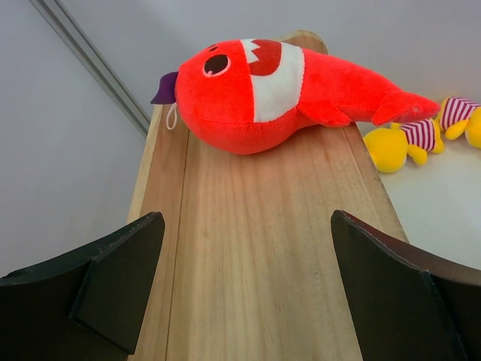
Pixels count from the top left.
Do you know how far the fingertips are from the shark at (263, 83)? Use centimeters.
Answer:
12.8
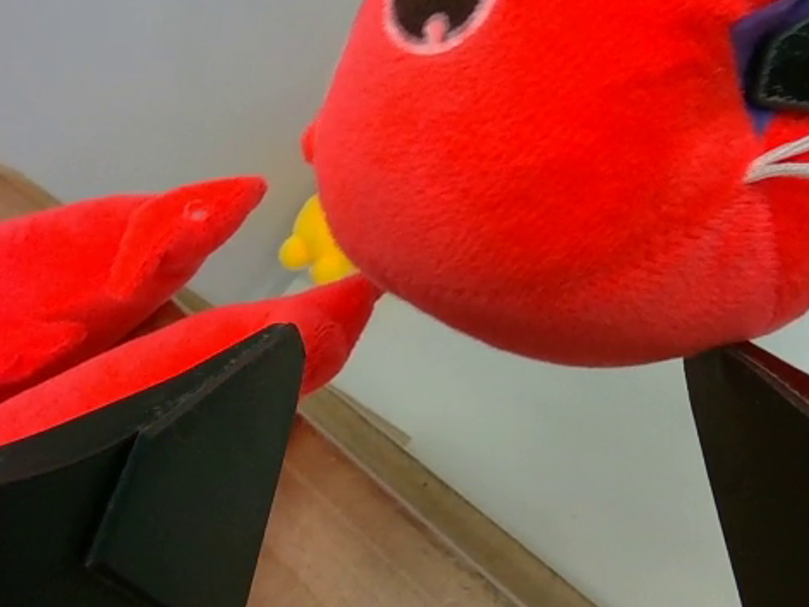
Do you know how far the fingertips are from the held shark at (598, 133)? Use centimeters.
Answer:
6.3
